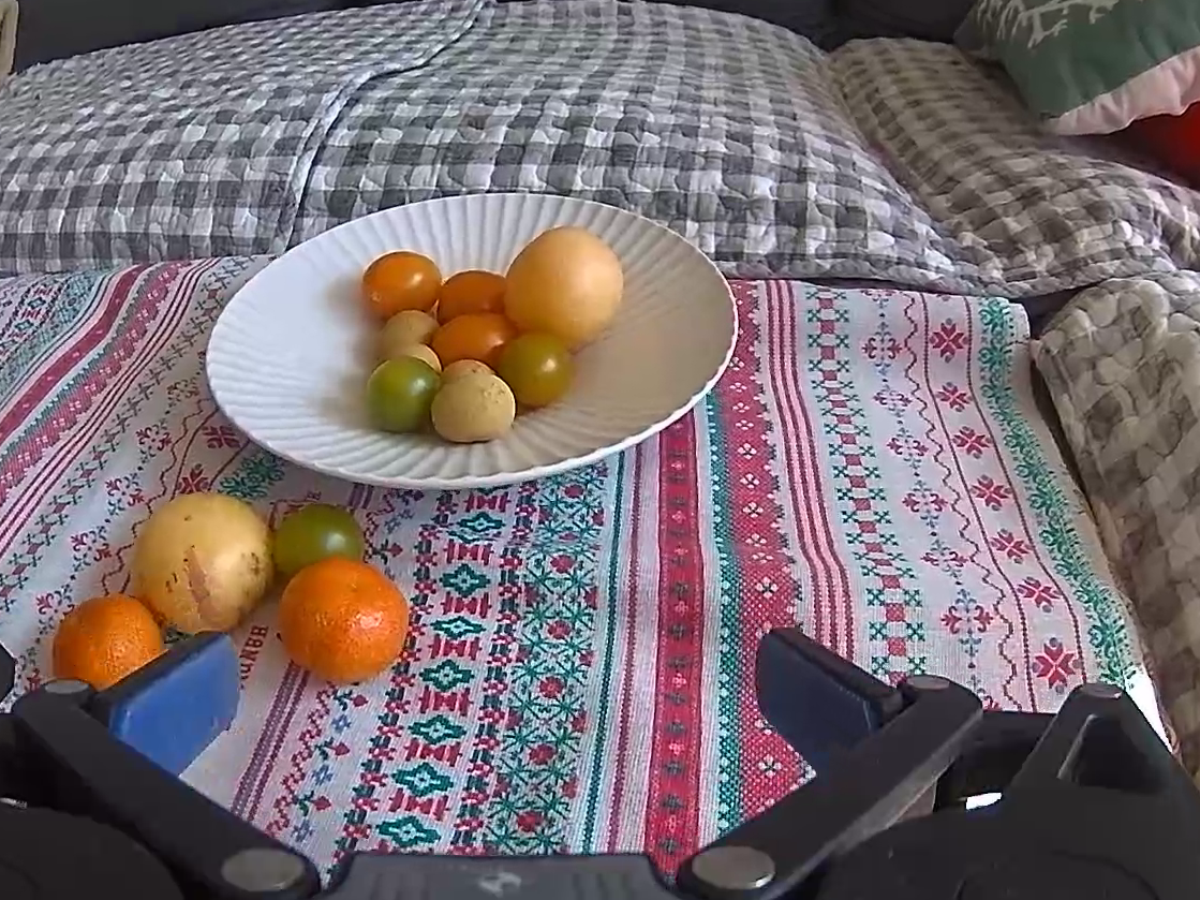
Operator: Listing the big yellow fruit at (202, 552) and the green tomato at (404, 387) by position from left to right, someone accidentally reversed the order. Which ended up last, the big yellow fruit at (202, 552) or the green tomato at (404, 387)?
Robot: The big yellow fruit
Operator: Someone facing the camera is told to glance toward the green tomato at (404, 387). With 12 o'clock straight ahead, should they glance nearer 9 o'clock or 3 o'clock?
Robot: 3 o'clock
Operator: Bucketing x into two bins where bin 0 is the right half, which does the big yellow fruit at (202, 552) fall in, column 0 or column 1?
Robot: Column 1
